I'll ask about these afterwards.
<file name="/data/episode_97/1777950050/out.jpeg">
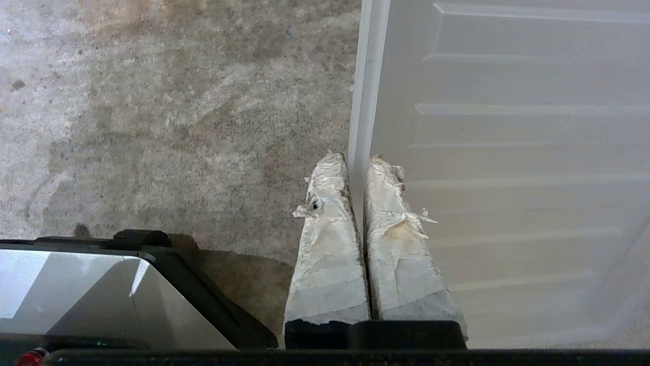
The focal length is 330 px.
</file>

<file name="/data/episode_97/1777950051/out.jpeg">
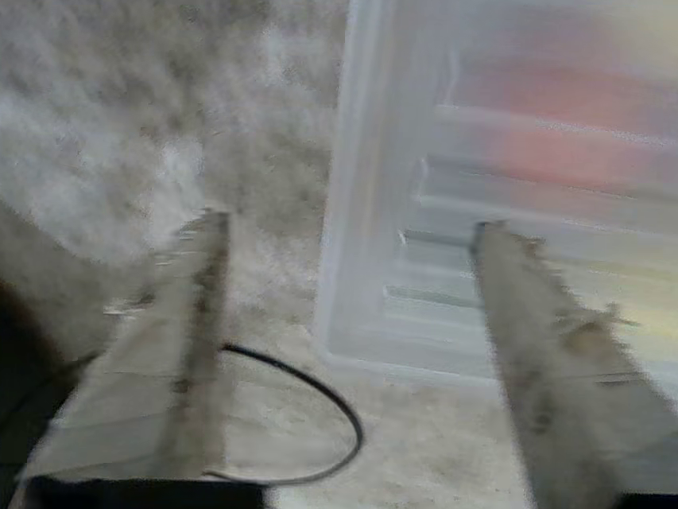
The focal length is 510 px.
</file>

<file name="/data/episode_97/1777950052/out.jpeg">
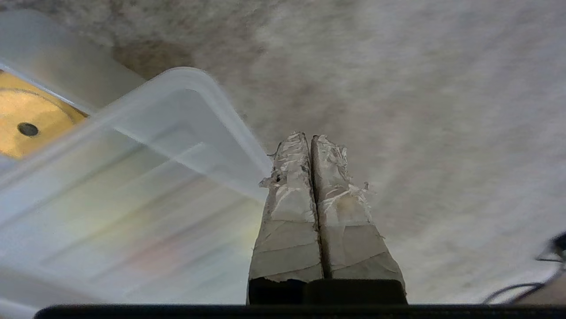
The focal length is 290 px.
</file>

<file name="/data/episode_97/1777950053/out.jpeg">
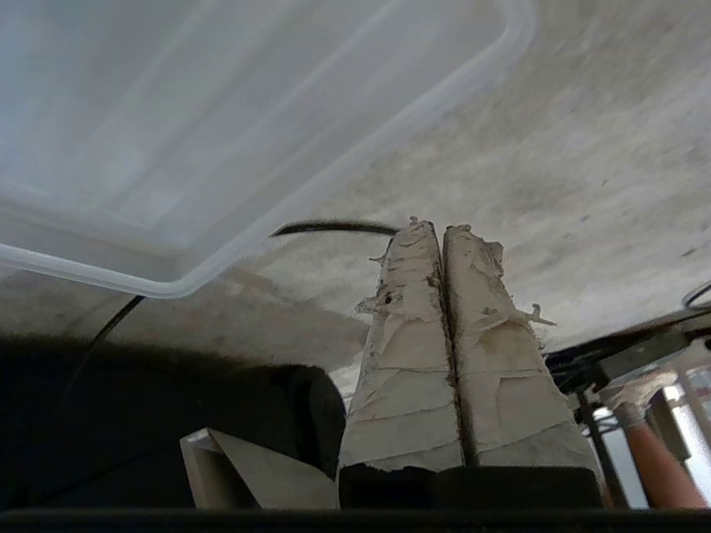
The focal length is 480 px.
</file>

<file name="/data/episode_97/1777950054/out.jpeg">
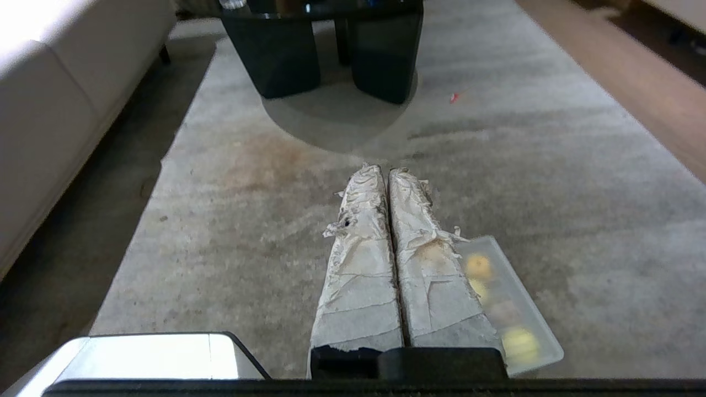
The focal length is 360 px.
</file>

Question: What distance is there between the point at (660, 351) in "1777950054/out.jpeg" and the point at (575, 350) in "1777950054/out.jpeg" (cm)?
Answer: 16.0

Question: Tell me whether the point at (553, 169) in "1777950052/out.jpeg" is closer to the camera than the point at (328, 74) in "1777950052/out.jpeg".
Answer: No

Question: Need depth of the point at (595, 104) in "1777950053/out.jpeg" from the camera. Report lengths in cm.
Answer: 32.1

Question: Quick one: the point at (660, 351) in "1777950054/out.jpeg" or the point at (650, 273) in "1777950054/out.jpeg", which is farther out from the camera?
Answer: point at (650, 273) in "1777950054/out.jpeg"

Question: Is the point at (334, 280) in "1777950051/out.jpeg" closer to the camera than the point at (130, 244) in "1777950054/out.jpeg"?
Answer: Yes

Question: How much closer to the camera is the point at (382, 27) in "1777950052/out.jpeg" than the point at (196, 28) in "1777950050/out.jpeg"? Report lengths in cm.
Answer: 38.7

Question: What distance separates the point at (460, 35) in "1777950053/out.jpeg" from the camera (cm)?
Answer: 25.4

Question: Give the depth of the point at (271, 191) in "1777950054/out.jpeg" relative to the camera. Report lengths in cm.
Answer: 104.6

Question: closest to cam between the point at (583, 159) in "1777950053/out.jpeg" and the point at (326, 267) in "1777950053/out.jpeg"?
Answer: point at (583, 159) in "1777950053/out.jpeg"

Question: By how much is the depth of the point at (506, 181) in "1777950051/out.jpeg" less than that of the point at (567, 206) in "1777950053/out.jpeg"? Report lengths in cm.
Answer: 16.5

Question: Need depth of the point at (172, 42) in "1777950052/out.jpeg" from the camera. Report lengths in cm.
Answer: 20.1

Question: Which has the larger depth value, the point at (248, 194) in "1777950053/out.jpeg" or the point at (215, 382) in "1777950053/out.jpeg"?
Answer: point at (215, 382) in "1777950053/out.jpeg"

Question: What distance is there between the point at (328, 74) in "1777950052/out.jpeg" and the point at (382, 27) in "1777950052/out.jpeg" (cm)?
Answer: 6.1

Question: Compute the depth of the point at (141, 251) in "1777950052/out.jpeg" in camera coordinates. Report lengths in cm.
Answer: 30.5

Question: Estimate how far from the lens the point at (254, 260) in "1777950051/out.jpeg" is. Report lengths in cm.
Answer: 34.2

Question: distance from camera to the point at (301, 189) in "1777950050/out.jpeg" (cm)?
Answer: 61.2

